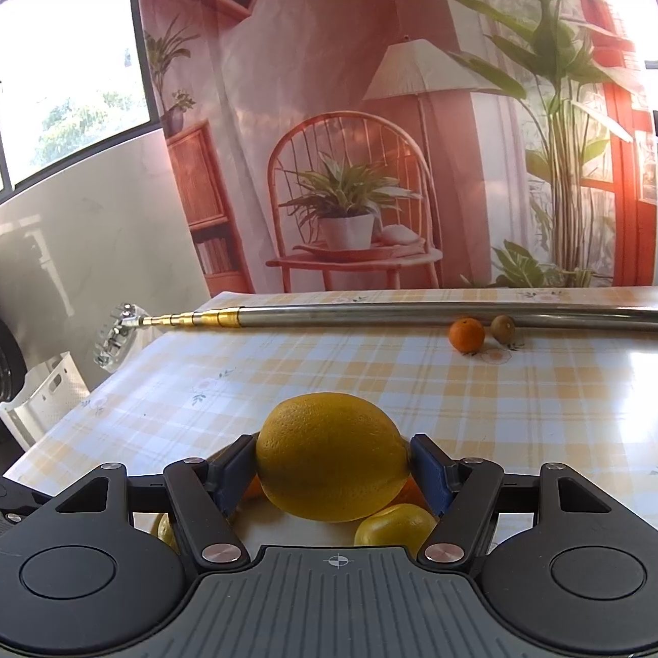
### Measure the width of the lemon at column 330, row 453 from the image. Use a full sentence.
The width of the lemon at column 330, row 453 is 5.2 centimeters.

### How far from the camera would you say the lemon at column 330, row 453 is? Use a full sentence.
Along the camera's viewing axis, the lemon at column 330, row 453 is 12.2 centimeters out.

